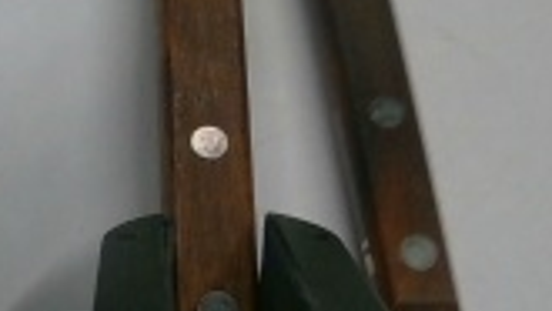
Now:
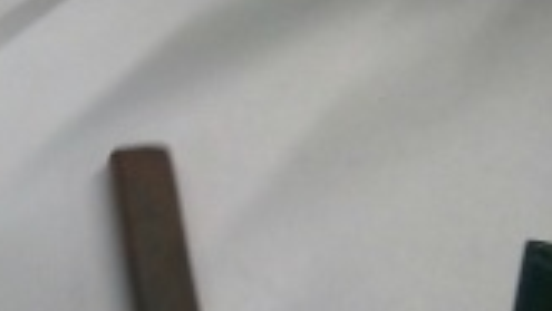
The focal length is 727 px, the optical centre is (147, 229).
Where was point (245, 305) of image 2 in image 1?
[448, 68]
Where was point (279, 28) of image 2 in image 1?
out of view
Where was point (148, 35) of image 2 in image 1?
out of view
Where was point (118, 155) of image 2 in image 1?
out of view
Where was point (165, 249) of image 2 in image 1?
out of view
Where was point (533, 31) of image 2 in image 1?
out of view
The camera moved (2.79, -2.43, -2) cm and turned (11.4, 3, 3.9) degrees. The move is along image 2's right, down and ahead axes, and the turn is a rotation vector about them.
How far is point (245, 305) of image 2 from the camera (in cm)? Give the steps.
Same point in image 1: (448, 68)
Lens distortion: small
With the camera's turn undone = (448, 68) rotated by (-11.4, -3, -3.9) degrees = (391, 199)
Disparity in x = 391 − 245 = 146 px
Pixels from centre = 391 − 147 = 244 px
Depth = (focal length × move right − pixels from centre × move ahead) / disparity = (727 × 2.79 − 244 × (-2)) / 146 = (2028.33 − (-488)) / 146 = 2516.33 / 146 = 17.2 cm
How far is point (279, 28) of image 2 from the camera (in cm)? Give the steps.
Same point in image 1: out of view, so can't triangulate
Depth ≈ 23.5 cm
